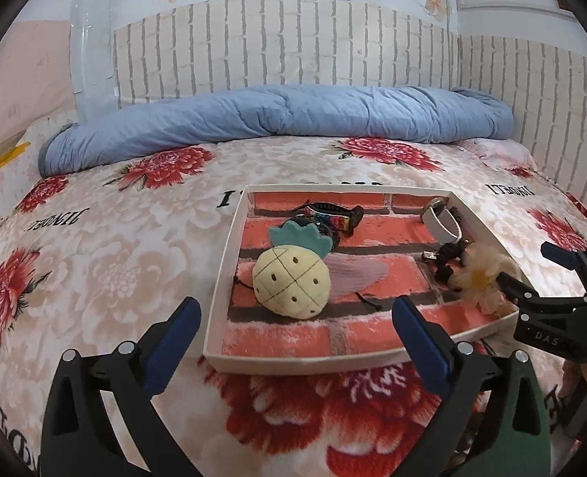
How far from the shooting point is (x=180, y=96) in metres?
0.847

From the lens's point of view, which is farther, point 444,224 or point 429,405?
point 444,224

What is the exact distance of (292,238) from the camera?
0.178 meters

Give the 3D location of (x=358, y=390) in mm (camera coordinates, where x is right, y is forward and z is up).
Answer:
(47, 141, -111)

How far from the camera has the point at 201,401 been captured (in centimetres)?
13.0

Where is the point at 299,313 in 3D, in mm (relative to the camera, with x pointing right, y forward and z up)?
(4, 172, -57)

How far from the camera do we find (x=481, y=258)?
0.559 feet

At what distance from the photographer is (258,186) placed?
0.315 m

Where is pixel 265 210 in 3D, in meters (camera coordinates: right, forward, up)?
(-0.038, 0.320, 0.038)

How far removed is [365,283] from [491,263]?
0.128 m

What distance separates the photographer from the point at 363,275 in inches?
7.94

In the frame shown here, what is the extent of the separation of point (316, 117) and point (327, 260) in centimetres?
55.7

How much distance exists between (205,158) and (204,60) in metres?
0.664

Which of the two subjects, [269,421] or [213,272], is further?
[213,272]

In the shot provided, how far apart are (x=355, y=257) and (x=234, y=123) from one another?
0.540 m

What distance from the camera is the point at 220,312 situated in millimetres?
173

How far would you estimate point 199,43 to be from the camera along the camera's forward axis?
0.708 metres

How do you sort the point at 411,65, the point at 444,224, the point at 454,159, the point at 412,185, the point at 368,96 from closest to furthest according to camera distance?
the point at 444,224
the point at 412,185
the point at 454,159
the point at 368,96
the point at 411,65

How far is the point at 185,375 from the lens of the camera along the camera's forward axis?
14.4 cm

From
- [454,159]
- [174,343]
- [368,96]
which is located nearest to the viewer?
[174,343]

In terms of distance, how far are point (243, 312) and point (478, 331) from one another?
20.1 centimetres

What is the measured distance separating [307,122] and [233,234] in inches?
20.01

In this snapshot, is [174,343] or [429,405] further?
[429,405]
